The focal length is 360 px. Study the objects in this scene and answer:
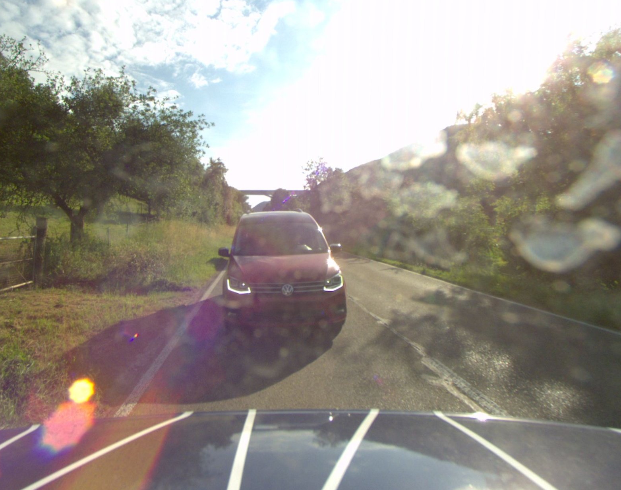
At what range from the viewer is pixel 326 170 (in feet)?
198

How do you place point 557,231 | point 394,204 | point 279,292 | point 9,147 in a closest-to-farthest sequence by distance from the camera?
point 279,292 → point 9,147 → point 557,231 → point 394,204

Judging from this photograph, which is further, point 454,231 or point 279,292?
point 454,231

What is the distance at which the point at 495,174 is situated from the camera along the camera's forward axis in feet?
61.8

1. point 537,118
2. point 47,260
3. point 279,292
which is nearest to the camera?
point 279,292

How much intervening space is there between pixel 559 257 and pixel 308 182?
4853 centimetres

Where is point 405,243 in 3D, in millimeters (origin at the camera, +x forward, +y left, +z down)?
(22325, -5252, -135)

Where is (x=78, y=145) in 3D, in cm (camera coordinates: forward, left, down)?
(1027, 740, -314)

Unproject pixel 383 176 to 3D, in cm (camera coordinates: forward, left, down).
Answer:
(2652, -480, -486)

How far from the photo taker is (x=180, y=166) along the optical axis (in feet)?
40.4

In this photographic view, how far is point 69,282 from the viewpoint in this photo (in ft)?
27.2

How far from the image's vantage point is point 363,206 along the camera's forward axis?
2561cm

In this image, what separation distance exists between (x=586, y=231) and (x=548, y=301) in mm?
4598

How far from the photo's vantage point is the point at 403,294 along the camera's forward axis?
343 inches

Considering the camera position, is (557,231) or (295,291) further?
(557,231)

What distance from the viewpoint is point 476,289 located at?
910 centimetres

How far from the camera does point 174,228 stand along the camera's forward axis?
74.9 feet

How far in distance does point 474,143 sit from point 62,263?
19546mm

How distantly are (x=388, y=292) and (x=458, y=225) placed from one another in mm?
12369

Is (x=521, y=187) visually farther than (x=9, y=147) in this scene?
Yes

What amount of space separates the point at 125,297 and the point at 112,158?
18.2 ft

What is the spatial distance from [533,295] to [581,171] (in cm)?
361

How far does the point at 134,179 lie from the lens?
460 inches
